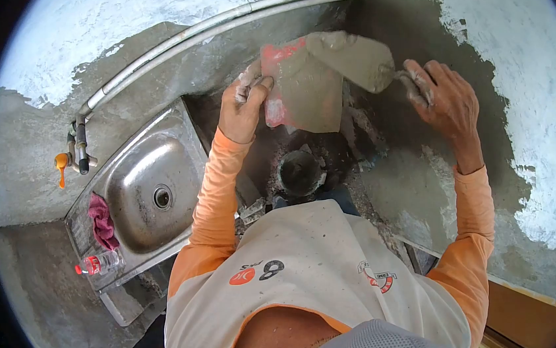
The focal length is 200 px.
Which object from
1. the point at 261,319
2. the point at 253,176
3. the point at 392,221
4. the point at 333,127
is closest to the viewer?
the point at 261,319

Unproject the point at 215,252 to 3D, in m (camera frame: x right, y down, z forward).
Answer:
(-0.119, 0.146, 0.349)

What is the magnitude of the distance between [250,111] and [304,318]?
0.273 m

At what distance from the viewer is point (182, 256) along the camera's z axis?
327mm

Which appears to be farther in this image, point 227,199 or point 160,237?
point 160,237

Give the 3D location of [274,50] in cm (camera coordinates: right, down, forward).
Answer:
(-0.8, -18.0, 25.7)

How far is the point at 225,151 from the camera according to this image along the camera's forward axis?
31.6 cm

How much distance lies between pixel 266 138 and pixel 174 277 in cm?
119.8

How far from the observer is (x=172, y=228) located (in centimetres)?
71.1

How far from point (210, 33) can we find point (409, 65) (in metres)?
0.434

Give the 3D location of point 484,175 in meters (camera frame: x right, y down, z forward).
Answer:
(0.348, 0.001, 0.209)

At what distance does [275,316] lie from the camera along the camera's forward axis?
183 millimetres

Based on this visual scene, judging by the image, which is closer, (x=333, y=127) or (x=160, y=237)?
(x=333, y=127)

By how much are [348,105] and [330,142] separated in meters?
0.417

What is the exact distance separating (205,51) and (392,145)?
0.825m

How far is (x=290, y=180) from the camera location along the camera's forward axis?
1.373 meters

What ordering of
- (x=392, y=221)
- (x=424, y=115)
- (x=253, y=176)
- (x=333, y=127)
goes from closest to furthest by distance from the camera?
(x=424, y=115) < (x=333, y=127) < (x=392, y=221) < (x=253, y=176)

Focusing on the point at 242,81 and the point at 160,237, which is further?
the point at 160,237

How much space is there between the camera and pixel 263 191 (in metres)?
1.470

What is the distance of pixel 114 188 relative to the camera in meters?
0.648

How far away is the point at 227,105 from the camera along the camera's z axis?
0.288m

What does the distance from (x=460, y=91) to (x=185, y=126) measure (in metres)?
0.701

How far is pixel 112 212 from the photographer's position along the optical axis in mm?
623
